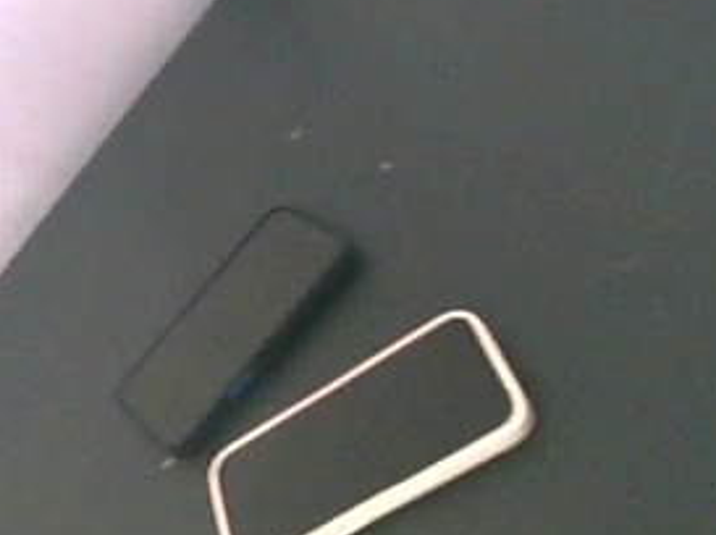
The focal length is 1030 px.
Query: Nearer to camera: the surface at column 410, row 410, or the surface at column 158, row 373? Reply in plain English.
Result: That would be the surface at column 410, row 410.
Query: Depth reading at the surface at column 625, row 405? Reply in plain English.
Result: It's about 43.2 centimetres away.
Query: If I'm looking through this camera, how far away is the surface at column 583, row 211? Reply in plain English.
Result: Approximately 50.4 centimetres.
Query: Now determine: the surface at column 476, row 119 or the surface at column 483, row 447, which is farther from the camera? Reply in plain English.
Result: Probably the surface at column 476, row 119.
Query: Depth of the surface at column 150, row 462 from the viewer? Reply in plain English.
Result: The camera is 54.2 centimetres from the surface at column 150, row 462.
